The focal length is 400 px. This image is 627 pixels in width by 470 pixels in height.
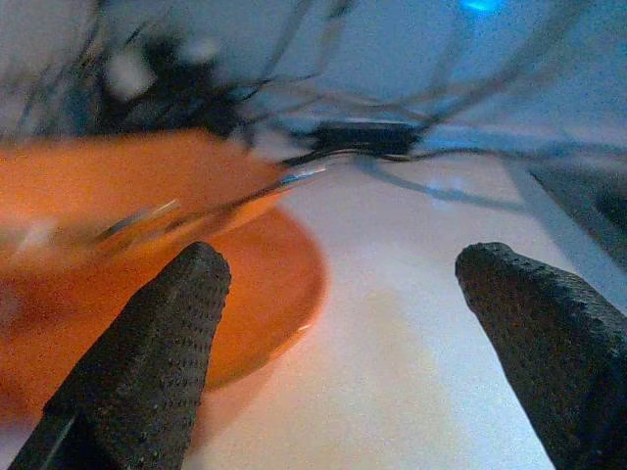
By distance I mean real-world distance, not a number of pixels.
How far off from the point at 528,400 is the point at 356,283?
0.173m

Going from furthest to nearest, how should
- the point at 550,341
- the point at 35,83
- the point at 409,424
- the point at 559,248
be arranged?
the point at 35,83
the point at 559,248
the point at 409,424
the point at 550,341

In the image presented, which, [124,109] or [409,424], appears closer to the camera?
[409,424]

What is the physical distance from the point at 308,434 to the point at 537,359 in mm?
109

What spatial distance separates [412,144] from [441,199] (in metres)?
0.155

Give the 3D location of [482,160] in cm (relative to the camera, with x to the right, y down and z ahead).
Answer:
(21.1, -10.0, 51.1)

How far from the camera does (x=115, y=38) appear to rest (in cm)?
55.5

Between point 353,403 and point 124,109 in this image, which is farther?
point 124,109

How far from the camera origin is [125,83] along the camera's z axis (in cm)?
47.2

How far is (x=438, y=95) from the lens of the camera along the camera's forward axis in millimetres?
522

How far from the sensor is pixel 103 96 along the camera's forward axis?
0.510 metres

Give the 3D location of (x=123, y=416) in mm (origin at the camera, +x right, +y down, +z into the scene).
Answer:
(-28, 26, 57)

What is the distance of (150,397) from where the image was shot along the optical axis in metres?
0.062

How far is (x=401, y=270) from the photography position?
26.5cm

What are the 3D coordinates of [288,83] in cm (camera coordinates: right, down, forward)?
(-4.4, -21.7, 55.8)

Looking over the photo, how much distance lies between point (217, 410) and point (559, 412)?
13.2 cm

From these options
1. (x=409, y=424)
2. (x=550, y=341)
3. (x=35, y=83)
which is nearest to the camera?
(x=550, y=341)

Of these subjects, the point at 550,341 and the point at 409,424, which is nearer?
the point at 550,341

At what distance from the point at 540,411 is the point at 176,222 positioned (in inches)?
5.41

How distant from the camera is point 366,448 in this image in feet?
0.498

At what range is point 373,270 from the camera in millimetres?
262

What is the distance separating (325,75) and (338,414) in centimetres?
48.1

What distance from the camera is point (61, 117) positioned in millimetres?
519
